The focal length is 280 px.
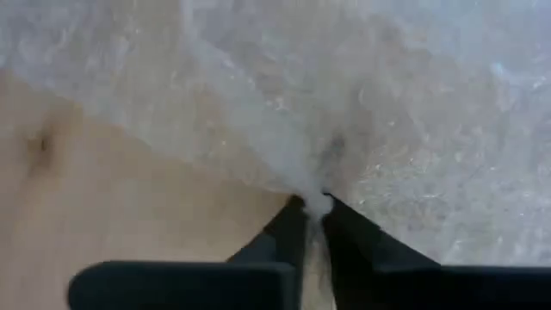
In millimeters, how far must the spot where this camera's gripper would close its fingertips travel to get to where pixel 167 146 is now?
59

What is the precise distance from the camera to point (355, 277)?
0.184ft

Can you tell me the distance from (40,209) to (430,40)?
17.1cm

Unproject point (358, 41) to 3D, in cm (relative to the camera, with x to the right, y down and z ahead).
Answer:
(3.1, -4.5, 10.7)

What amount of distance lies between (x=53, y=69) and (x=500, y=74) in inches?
6.92

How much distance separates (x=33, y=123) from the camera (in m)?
0.114

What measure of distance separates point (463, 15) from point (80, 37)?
5.89 inches

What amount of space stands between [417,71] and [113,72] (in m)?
0.120

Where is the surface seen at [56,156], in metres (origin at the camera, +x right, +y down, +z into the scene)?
(-0.093, -0.001, 0.115)

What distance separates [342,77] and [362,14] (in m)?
0.025

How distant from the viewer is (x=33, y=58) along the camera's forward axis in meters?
0.111

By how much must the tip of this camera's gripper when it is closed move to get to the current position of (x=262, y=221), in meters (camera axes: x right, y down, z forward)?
(-0.016, 0.006, 0.002)

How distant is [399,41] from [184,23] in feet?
0.274

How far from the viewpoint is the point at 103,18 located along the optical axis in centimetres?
10.9

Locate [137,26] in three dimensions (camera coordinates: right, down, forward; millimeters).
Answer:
(-55, -52, 109)

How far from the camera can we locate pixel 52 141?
11.5cm

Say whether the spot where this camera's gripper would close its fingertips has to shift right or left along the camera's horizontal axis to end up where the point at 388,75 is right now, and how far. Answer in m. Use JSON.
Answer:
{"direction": "right", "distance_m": 0.033}

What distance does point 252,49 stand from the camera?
108 millimetres

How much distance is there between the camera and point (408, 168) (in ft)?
0.358

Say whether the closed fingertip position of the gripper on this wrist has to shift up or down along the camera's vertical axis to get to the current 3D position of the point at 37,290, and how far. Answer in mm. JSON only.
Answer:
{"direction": "down", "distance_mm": 37}

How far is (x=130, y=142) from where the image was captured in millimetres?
112

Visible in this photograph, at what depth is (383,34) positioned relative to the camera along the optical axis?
106 mm
